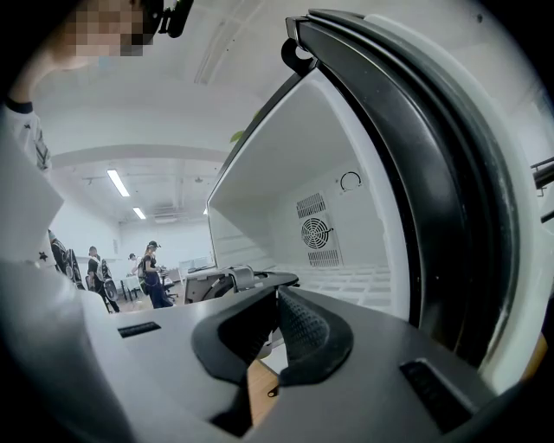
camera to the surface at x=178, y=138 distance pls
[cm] 100.4 cm.
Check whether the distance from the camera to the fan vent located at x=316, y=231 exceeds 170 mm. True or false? True.
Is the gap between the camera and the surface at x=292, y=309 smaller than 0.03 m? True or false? False.
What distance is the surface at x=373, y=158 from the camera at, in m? 0.066 m.
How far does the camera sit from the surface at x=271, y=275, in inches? 8.6 in.
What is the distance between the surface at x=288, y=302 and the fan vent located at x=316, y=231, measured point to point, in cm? 25.3 cm.
